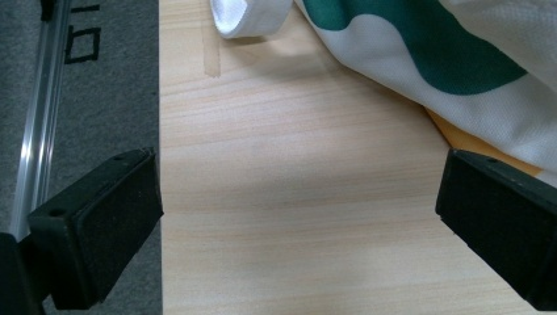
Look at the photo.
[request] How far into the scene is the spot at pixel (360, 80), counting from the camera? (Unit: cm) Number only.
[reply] 16.0
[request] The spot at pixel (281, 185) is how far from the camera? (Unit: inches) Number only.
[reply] 5.9
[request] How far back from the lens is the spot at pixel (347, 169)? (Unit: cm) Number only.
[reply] 15.0
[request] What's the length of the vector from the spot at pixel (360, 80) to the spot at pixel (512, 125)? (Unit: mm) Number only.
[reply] 74
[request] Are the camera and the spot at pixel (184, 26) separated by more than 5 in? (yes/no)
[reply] Yes
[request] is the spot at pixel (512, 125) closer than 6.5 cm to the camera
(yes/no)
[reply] No
